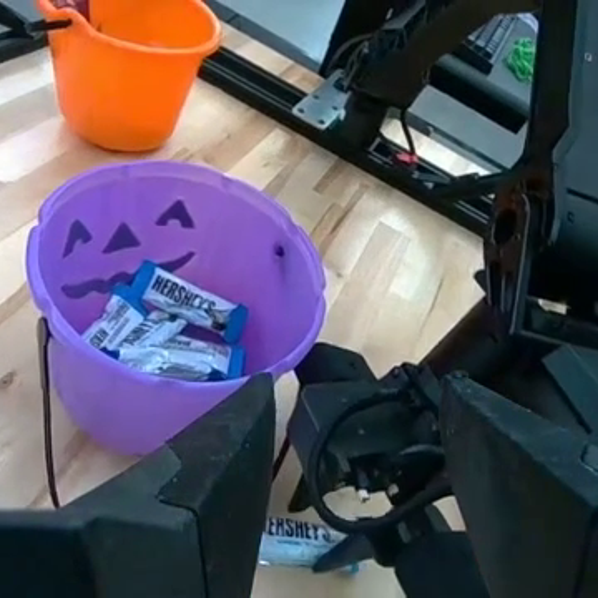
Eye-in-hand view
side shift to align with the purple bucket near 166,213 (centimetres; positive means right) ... -11.5
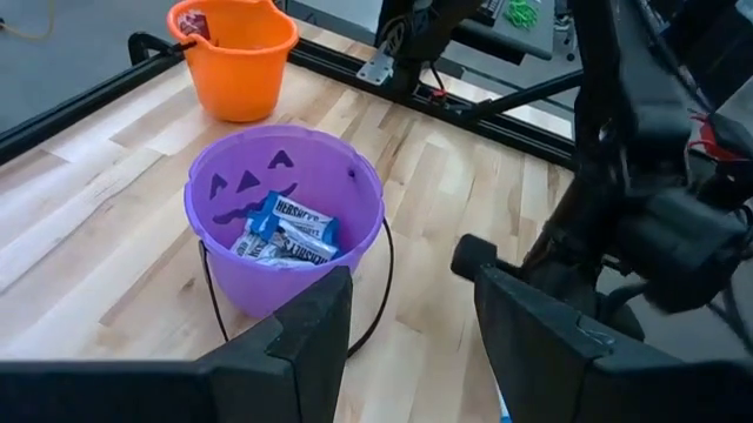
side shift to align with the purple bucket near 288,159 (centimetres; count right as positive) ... -11.2
